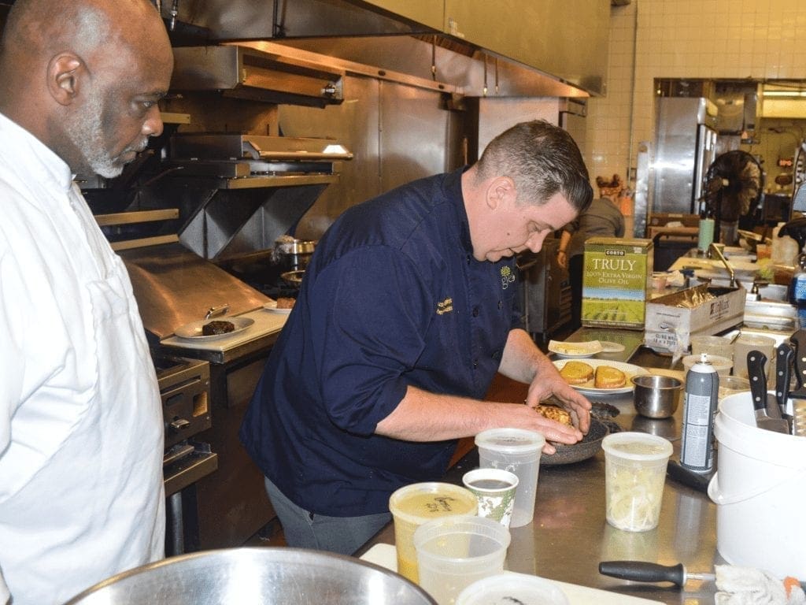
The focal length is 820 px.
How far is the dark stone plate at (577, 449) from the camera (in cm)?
181.0
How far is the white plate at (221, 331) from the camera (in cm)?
336.6
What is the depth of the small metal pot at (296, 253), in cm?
457.4
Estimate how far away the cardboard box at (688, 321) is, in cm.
301.6
